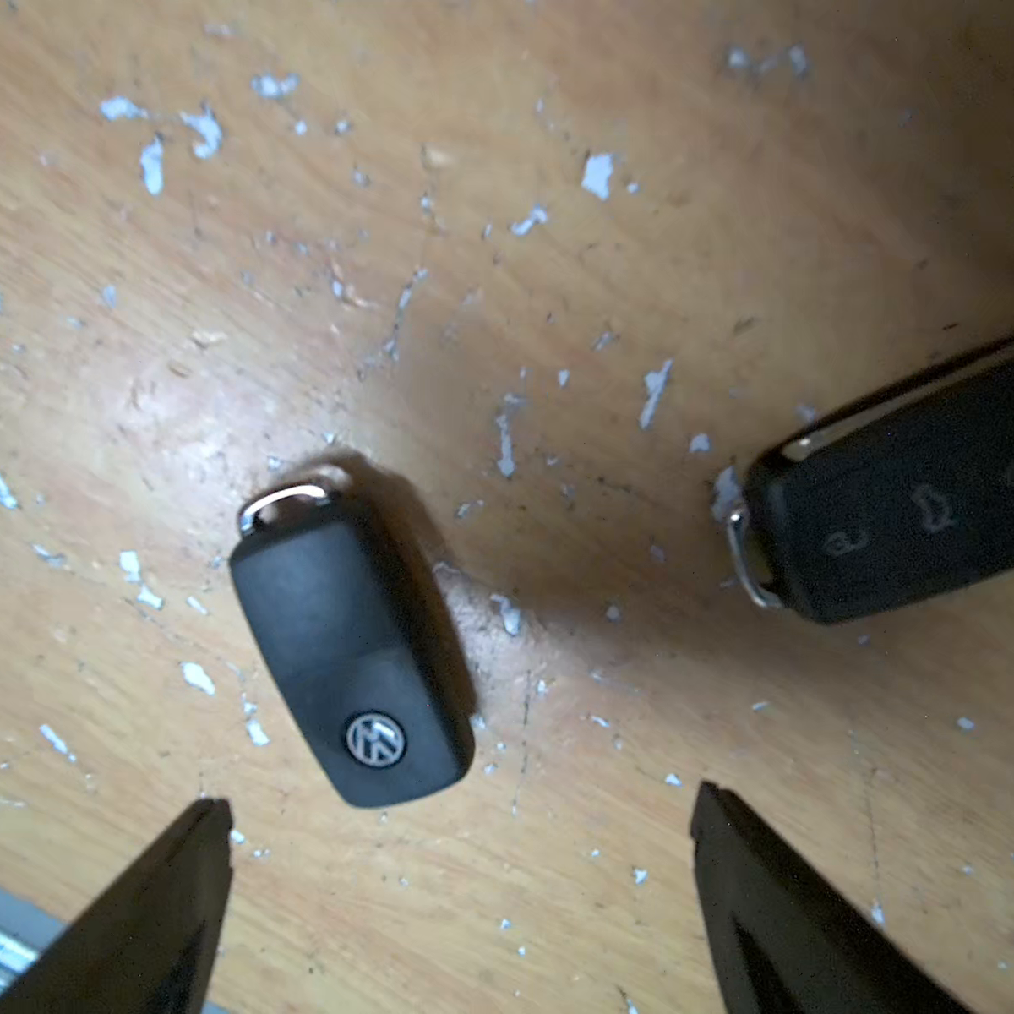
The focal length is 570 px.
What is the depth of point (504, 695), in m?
0.13
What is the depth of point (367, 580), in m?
0.11
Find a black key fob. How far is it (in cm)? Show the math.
Position in the image: (346, 628)
Endpoints: (277, 489), (429, 792)
Size in the image = √((429 − 277)² + (792 − 489)²) = 339 px
Real size ≈ 6.7 cm
Depth = focal length × real size / size in the image = 570 × 6.7 / 339 = 11.3 cm
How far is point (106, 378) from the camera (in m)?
0.12
